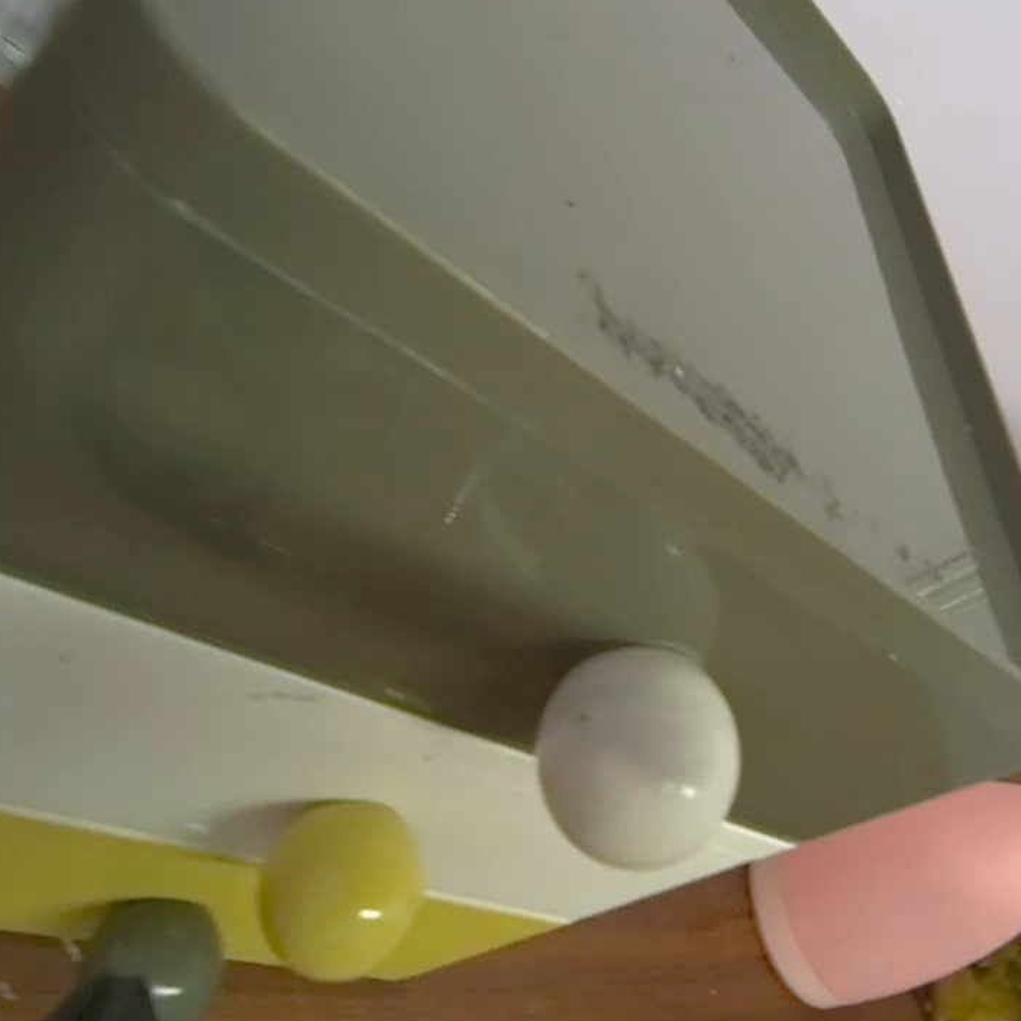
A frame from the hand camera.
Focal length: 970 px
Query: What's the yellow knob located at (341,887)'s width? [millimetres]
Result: 28 mm
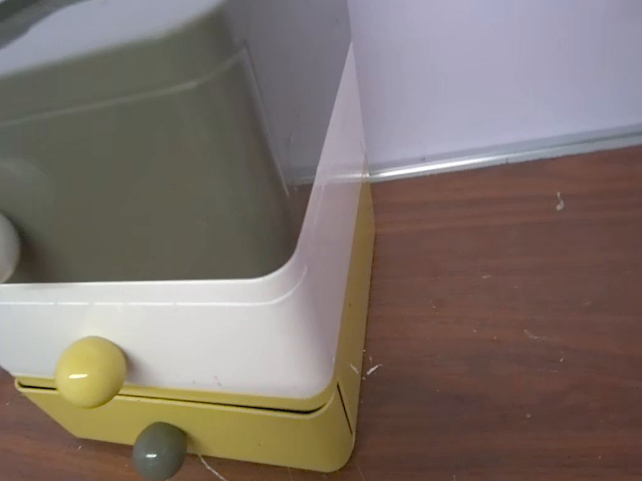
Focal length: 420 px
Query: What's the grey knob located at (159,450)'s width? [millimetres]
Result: 28 mm
